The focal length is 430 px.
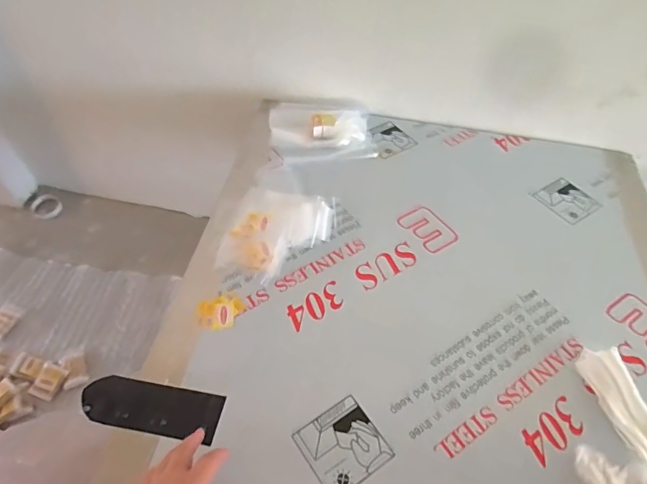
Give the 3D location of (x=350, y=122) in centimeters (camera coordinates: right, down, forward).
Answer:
(5.4, -23.6, 85.2)

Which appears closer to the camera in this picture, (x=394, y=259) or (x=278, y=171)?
(x=394, y=259)

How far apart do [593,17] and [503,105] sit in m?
0.200

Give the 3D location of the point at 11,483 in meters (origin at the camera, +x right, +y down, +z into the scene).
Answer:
(-0.334, 0.259, 0.461)

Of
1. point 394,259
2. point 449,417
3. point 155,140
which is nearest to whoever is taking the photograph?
point 449,417

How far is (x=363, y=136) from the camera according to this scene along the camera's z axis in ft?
2.805

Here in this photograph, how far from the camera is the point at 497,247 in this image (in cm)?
72.2

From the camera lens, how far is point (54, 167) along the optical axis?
4.319 ft

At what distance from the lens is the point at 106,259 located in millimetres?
1212

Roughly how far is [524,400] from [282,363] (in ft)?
1.069

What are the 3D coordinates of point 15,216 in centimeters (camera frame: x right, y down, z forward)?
(-90.7, -7.6, 126.7)

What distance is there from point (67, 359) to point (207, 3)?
3.159ft

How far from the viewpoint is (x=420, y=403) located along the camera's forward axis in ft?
1.843

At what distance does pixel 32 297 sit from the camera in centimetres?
110.2

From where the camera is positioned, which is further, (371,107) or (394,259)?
(371,107)

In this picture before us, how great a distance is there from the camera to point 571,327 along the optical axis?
636mm

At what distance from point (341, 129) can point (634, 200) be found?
56.2cm

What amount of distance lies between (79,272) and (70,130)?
0.436 metres

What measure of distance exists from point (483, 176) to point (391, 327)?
0.391 m

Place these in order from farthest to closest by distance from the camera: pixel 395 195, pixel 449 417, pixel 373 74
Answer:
pixel 373 74
pixel 395 195
pixel 449 417

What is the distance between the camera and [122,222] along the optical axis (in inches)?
49.68

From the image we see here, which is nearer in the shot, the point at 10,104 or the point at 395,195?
the point at 395,195

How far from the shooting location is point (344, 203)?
0.775 meters
